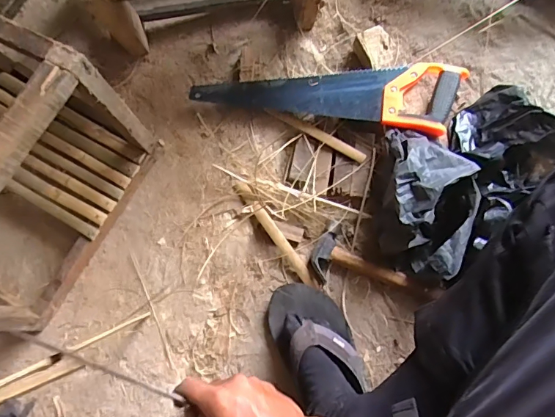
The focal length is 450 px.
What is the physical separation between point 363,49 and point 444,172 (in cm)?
26.9

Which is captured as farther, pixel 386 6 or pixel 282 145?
pixel 386 6

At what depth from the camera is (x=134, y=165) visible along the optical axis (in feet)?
2.24

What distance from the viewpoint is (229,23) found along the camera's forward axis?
778 millimetres

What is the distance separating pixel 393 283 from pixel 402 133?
0.761ft

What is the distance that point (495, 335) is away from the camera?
0.46m

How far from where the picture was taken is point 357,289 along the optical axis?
682 millimetres

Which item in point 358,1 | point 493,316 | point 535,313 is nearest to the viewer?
point 535,313

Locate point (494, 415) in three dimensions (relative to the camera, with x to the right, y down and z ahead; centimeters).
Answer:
(19.0, 18.1, 38.2)

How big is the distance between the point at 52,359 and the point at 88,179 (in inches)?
12.57

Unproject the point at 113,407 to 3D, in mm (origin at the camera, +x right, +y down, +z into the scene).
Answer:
(-229, 278, 636)

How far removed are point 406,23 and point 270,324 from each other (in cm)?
58.3

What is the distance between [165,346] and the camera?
0.66 meters

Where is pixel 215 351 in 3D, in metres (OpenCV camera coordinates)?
(-0.093, 0.213, 0.673)

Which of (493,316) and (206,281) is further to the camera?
(206,281)

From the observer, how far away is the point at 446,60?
0.77 metres

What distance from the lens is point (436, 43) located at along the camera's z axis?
77.3 cm

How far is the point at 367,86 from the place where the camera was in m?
0.71

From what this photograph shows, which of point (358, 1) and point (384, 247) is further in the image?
point (358, 1)

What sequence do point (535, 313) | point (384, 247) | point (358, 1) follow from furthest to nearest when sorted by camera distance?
point (358, 1) → point (384, 247) → point (535, 313)

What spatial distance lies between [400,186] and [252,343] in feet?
1.06

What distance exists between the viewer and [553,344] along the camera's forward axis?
37.6 cm

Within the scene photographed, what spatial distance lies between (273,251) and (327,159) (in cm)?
17.2
